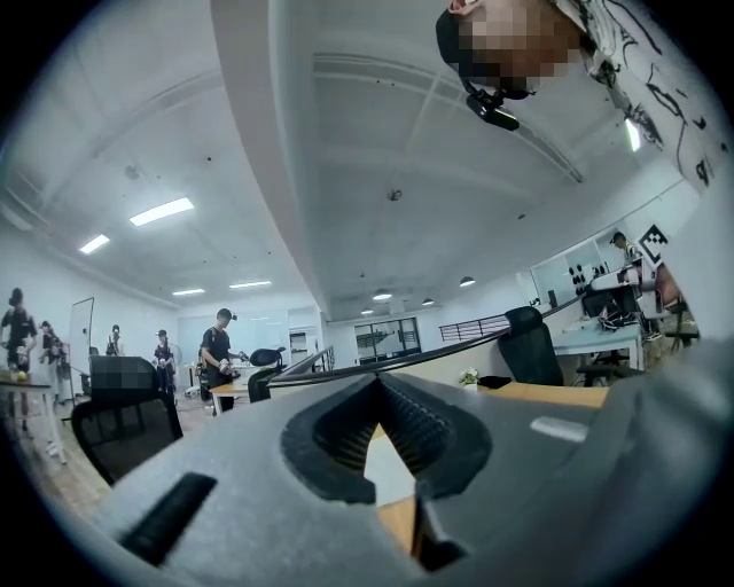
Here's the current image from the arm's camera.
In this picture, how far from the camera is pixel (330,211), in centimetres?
I'd estimate 314.8 centimetres.
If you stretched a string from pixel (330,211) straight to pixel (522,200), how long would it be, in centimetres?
I get 464.0 centimetres.
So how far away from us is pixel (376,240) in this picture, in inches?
I'd say 171.6 inches.
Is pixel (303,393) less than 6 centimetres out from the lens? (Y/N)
N.
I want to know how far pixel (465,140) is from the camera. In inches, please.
Close to 78.5 inches.
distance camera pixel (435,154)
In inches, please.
The depth is 88.6 inches.
